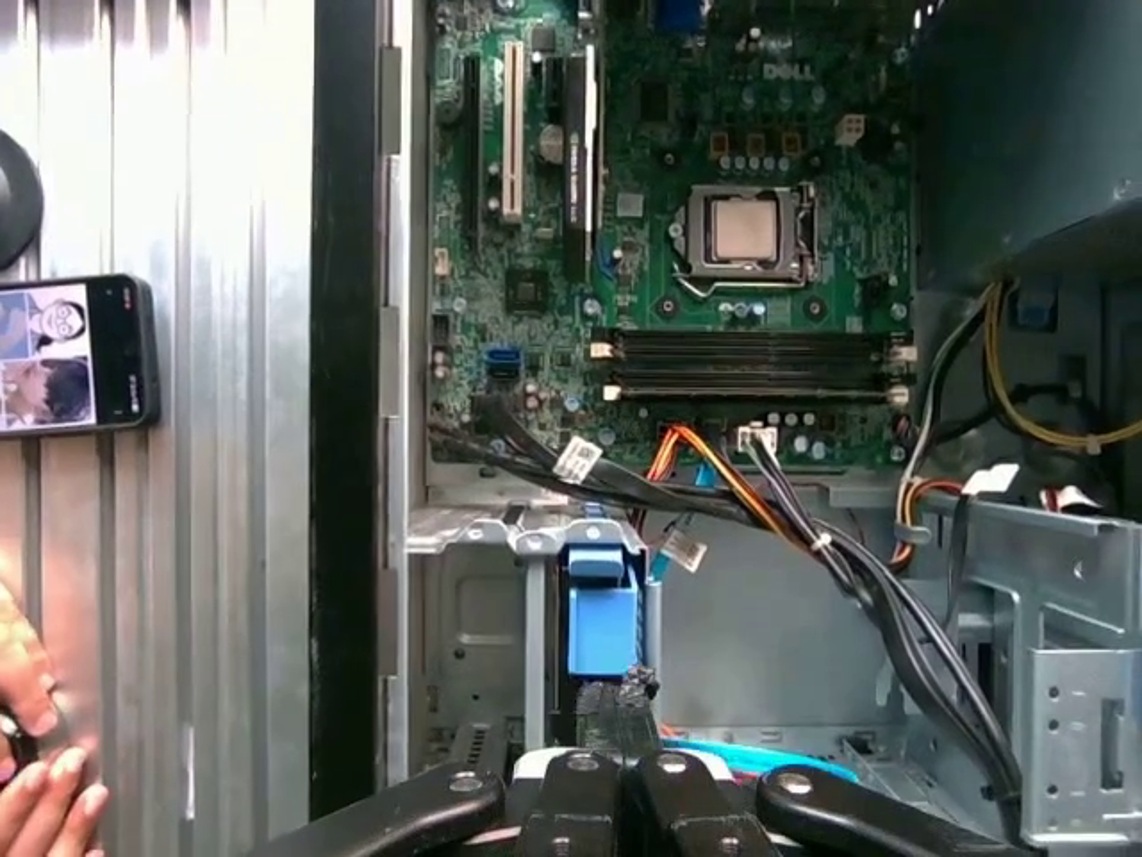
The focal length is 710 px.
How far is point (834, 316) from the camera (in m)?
0.36
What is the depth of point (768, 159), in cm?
35.0
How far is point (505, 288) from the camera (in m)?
0.35
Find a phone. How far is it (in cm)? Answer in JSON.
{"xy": [77, 338], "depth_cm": 35.7}
